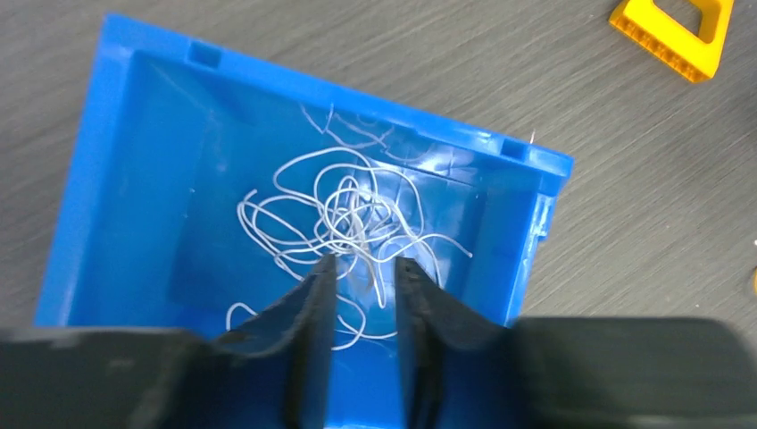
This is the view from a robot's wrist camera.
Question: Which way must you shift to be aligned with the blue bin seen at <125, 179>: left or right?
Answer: Left.

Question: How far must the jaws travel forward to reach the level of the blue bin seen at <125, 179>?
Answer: Around 3.4cm.

